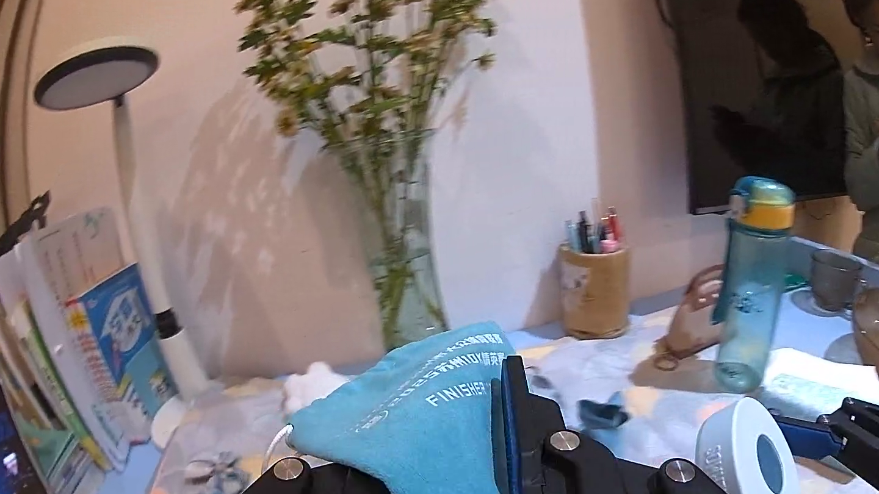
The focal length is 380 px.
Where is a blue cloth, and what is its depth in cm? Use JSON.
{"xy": [411, 422], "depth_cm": 8.1}
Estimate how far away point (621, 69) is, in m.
0.46
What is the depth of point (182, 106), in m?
0.33
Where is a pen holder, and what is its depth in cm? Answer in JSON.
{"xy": [594, 279], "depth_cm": 44.2}
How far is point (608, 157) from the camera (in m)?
0.49
